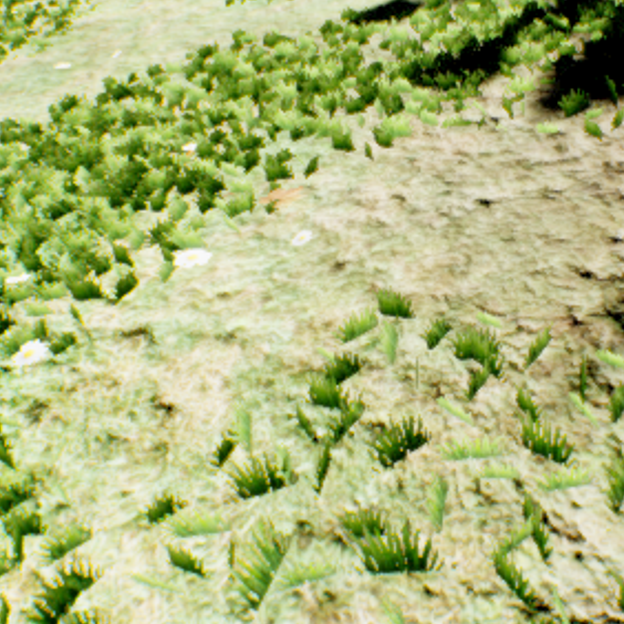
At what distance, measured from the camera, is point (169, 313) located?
201cm

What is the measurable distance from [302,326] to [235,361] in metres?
0.17

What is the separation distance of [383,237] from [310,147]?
0.78 meters

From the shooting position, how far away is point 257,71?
3456mm

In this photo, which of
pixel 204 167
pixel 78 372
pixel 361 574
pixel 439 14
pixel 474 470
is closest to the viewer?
pixel 361 574

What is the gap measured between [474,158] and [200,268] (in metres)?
0.92

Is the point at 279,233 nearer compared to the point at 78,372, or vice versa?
the point at 78,372

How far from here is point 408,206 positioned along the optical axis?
2075 mm

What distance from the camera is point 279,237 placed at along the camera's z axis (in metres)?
2.15

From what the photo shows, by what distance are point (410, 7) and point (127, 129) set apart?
66.2 inches

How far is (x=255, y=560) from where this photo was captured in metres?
1.19

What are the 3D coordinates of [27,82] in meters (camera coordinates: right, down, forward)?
(-1.63, -1.37, 4.35)

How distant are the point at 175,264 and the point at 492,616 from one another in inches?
52.6

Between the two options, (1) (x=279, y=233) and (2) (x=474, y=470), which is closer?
(2) (x=474, y=470)

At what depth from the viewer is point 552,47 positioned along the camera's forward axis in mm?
2677

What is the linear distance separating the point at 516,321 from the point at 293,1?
360 centimetres

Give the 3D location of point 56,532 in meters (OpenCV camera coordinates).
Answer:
(-0.42, 0.36, 1.38)

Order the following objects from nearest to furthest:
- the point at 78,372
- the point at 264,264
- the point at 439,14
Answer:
1. the point at 78,372
2. the point at 264,264
3. the point at 439,14

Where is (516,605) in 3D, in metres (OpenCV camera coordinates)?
(0.31, 0.42, 1.08)

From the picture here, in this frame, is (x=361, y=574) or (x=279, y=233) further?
(x=279, y=233)

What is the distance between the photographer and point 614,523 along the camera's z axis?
1.13m

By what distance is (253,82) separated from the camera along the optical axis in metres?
3.17

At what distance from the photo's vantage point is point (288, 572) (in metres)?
1.15
